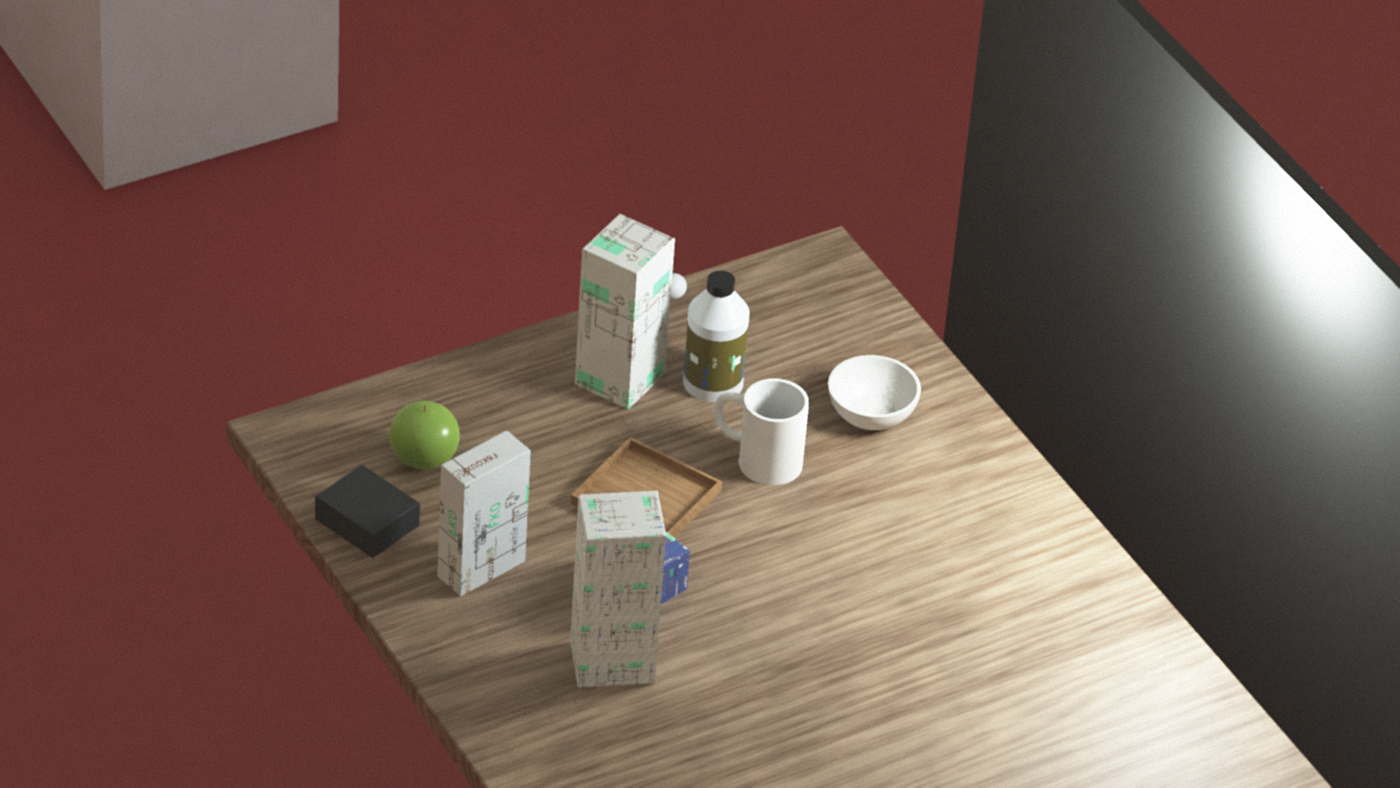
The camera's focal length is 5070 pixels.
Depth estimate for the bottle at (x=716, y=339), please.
From the viewpoint of this photo, the bottle at (x=716, y=339) is 5.42 metres away.
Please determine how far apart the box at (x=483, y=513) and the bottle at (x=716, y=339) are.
The estimated distance from the bottle at (x=716, y=339) to the box at (x=483, y=513) is 0.39 metres.
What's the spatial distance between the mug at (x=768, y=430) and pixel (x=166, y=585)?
The segment joining the mug at (x=768, y=430) and pixel (x=166, y=585) has a length of 1.40 metres.
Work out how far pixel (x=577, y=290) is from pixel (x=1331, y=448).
distance from pixel (x=577, y=290) to pixel (x=1331, y=448) is roughly 1.93 metres
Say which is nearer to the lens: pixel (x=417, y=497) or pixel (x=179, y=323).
Comparing how far pixel (x=417, y=497) and pixel (x=179, y=323) are from the camera, the nearer is pixel (x=417, y=497).
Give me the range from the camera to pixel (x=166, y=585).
The depth at pixel (x=166, y=585) is 6.49 metres.
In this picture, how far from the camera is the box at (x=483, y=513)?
The camera is separated from the box at (x=483, y=513) by 5.18 metres.
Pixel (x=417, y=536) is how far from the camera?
From the viewpoint of this photo, pixel (x=417, y=536) is 5.30 metres away.
